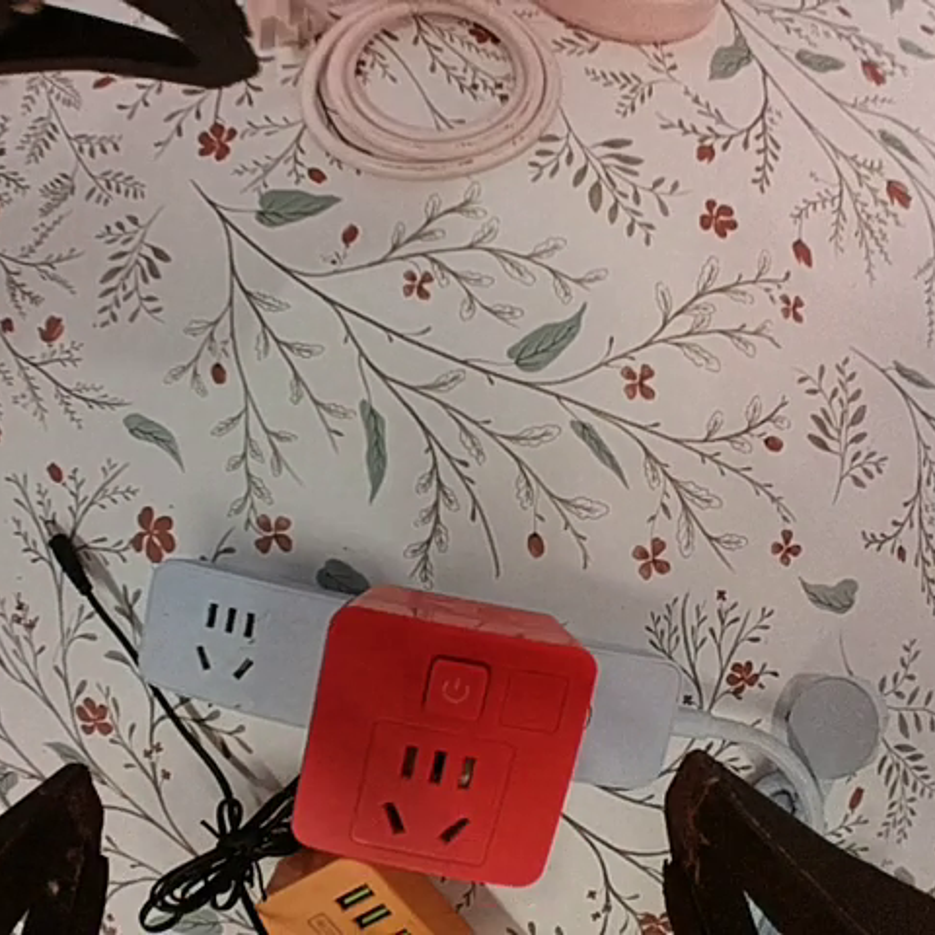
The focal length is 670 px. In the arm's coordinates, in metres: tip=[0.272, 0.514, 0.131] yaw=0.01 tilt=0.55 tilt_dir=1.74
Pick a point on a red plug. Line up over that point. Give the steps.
Red plug: pixel (452, 702)
Going straight down, the gripper lands at: (401, 732)
Gap right in the image: about 0.011 m
Gap up in the image: about 0.007 m
Image right, in the arm's axes = (cos(yaw), sin(yaw)) = (cos(0.01), sin(0.01)) = (1.000, 0.010)
Image up, in the arm's axes = (-sin(yaw), cos(yaw)) = (-0.010, 1.000)
Move = gap right * image right + gap up * image up = 0.011 * (1.000, 0.010) + 0.007 * (-0.010, 1.000) = (0.011, 0.007) m
New position = tip + move = (0.272, 0.514) + (0.011, 0.007) = (0.283, 0.521) m
Length of the move = sqrt(0.011^2 + 0.007^2) = 0.013 m
Lined up before moving (within 0.02 m)? 0.013 < 0.02, so yes
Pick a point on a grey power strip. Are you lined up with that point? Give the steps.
Grey power strip: pixel (230, 641)
Going straight down, the gripper lands at: (401, 732)
Gap right in the image: about -0.057 m
Gap up in the image: about 0.011 m
Image right, in the arm's axes = (cos(yaw), sin(yaw)) = (cos(0.01), sin(0.01)) = (1.000, 0.010)
Image up, in the arm's axes = (-sin(yaw), cos(yaw)) = (-0.010, 1.000)
Move = gap right * image right + gap up * image up = -0.057 * (1.000, 0.010) + 0.011 * (-0.010, 1.000) = (-0.057, 0.010) m
New position = tip + move = (0.272, 0.514) + (-0.057, 0.010) = (0.215, 0.524) m
Length of the move = sqrt((-0.057)^2 + 0.010^2) = 0.058 m
Lined up (within 0.02 m)? 0.058 >= 0.02, so no
